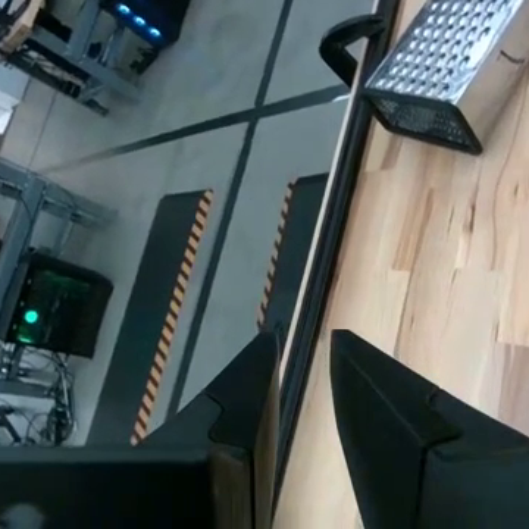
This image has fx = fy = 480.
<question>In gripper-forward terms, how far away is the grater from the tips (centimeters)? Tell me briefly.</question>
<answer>37.0 cm from the fingertips.</answer>
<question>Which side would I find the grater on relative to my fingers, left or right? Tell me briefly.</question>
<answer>It's right for the grater.</answer>
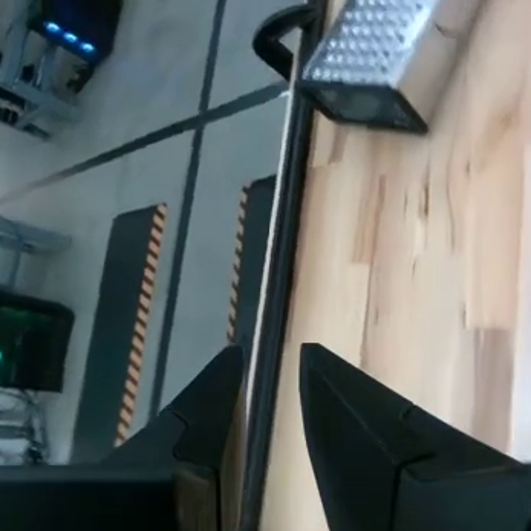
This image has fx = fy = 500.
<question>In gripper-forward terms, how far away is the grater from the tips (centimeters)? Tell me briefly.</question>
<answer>37.6 cm from the fingertips.</answer>
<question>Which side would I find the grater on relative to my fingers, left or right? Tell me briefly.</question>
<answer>It's right for the grater.</answer>
